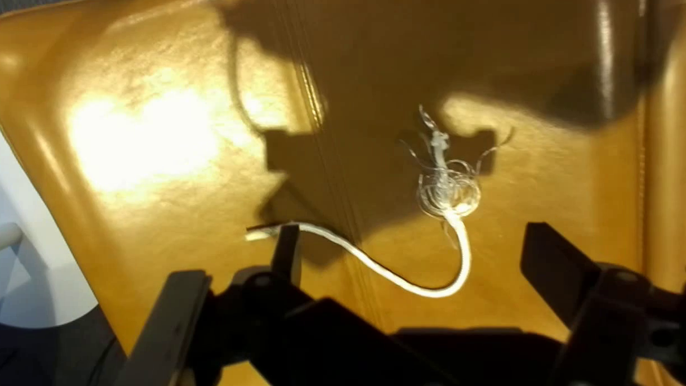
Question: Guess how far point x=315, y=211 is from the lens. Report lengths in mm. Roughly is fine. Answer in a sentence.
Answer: Its depth is about 318 mm.

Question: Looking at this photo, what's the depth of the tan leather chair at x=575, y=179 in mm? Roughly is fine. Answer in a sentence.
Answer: I'd say 301 mm.

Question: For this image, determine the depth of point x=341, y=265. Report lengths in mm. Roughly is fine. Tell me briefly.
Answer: Close to 329 mm.

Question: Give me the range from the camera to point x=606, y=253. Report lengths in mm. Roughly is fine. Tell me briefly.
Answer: Depth: 314 mm.

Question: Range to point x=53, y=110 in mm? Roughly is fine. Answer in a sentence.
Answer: That's 294 mm.

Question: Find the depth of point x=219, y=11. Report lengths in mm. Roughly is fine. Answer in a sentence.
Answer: The depth is 284 mm.

